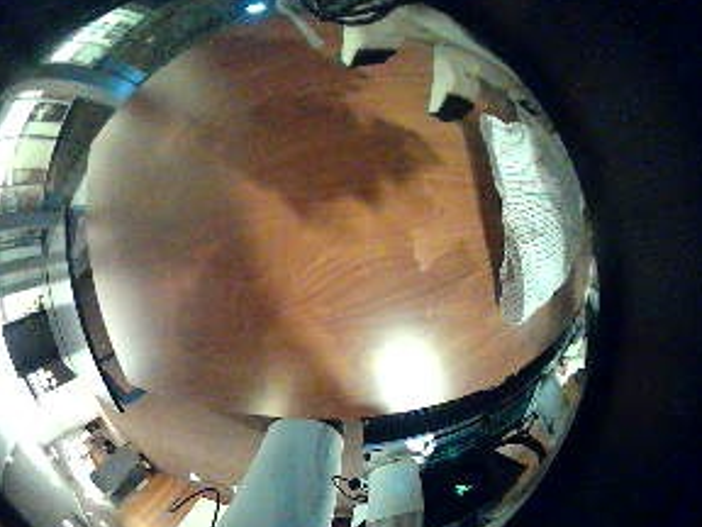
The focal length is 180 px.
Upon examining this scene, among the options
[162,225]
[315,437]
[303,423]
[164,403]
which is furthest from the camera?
[164,403]

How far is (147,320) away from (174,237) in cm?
13.7

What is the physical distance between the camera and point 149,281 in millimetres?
131

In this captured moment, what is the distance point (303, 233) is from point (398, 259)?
8.0cm

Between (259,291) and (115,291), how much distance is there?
27.8cm

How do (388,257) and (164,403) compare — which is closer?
(388,257)

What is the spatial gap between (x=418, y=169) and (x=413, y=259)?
76 millimetres

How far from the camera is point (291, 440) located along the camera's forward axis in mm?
646

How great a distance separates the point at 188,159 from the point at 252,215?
11.0 centimetres

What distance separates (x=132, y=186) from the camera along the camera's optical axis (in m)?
0.12

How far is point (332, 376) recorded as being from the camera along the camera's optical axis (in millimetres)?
159

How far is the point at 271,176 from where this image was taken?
0.470ft

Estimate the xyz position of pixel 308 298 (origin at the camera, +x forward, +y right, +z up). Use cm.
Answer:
(15.2, -3.5, -3.0)

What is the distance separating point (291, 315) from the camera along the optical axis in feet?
0.50

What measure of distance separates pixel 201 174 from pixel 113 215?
0.20 metres

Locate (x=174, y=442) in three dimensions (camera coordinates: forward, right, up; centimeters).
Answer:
(70.5, -167.7, -200.1)

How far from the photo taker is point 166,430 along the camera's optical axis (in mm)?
757

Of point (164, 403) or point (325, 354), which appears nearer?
point (325, 354)

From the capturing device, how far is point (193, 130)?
130mm

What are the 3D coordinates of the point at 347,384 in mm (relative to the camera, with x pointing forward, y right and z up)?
(161, 5, -116)

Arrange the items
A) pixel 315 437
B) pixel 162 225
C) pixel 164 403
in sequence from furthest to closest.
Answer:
pixel 164 403, pixel 315 437, pixel 162 225

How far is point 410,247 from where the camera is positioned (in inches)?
6.20

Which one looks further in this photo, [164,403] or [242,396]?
[164,403]
